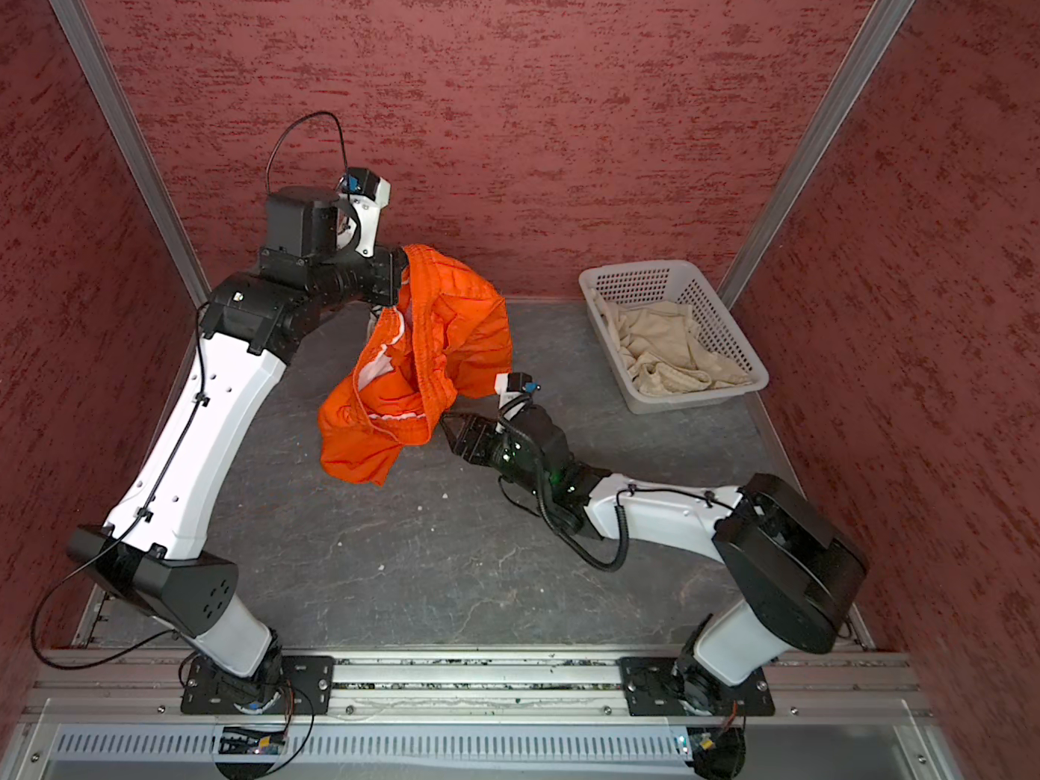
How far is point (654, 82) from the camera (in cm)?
88.6
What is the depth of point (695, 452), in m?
1.005
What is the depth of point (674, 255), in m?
1.179
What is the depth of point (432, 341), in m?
0.802
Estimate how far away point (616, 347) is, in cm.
102.8
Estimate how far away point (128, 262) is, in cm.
98.0
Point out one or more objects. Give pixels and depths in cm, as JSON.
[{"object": "white slotted cable duct", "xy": [200, 746], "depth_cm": 71.1}]
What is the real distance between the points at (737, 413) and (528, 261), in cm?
51.9
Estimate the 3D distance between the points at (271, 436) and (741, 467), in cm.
86.5
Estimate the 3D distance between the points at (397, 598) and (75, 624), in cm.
50.4
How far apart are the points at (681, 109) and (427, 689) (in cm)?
100.5
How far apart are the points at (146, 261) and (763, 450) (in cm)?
123.4
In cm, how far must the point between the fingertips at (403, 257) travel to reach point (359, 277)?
12.7
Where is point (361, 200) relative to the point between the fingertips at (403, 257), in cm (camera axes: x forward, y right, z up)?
-11.4, -3.9, 4.1
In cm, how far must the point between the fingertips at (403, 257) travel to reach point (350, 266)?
13.4
